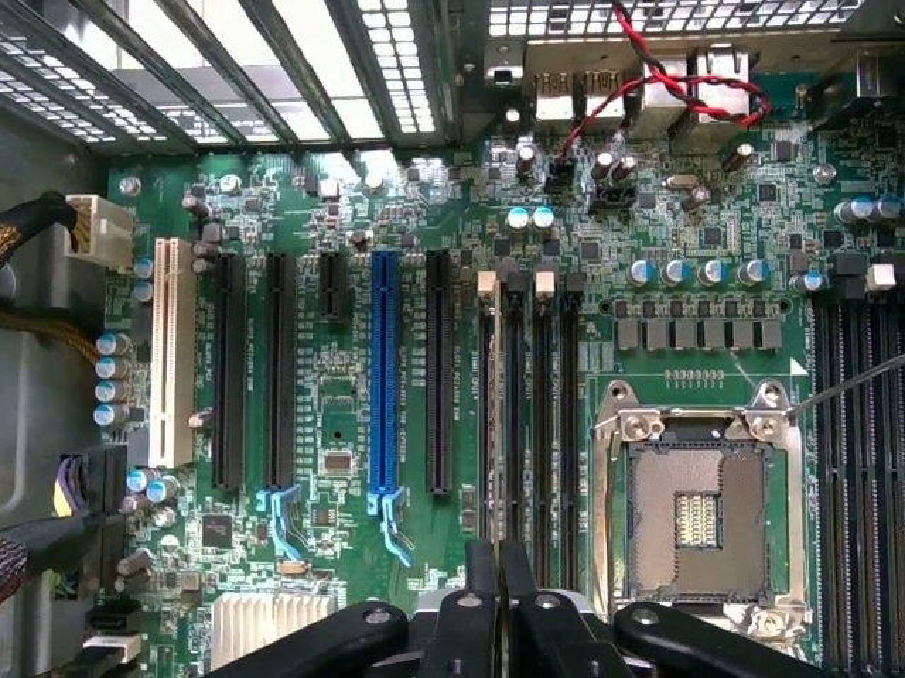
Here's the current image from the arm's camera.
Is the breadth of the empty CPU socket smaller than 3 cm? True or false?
false
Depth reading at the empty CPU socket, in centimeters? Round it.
20 cm
